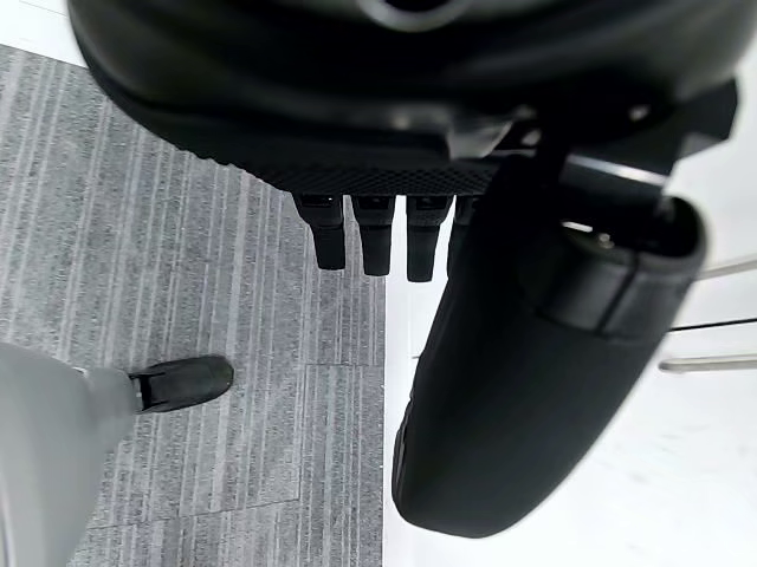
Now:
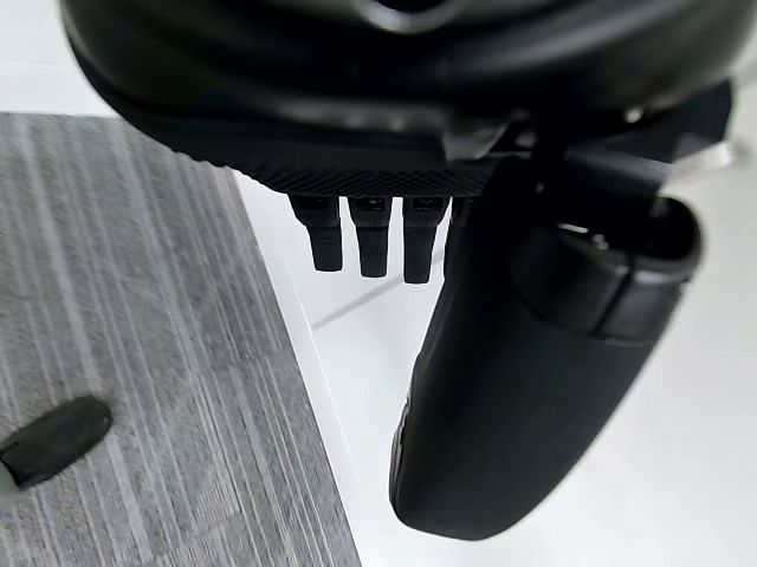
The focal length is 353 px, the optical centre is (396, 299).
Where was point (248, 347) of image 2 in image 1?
[350, 355]
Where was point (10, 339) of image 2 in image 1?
[186, 288]
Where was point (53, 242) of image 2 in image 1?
[241, 224]
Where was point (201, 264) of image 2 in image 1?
[336, 272]
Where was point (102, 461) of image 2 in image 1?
[213, 410]
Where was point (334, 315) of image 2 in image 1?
hidden
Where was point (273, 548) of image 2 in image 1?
[313, 546]
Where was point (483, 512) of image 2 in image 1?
on the gripper
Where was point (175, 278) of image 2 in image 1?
[314, 278]
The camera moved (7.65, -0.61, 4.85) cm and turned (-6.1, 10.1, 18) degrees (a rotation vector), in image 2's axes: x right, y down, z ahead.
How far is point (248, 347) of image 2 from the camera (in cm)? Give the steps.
Match in image 1: (350, 355)
Lens distortion: small
Without the rotation = (350, 355) rotated by (6.1, -10.1, -18) degrees = (301, 340)
Disparity in x = 301 - 248 = 53 px
Pixels from centre = 301 - 396 = -95 px
Depth = (focal length * move right - pixels from centre * move ahead) / disparity = (353 * 7.65 - (-95) * 4.85) / 53 = (2700.45 - (-460.75)) / 53 = 3161.2 / 53 = 59.6 cm
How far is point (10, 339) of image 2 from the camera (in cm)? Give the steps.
Match in image 1: (186, 288)
Lens distortion: too large to triangulate
Estimated depth ≈ 44.2 cm
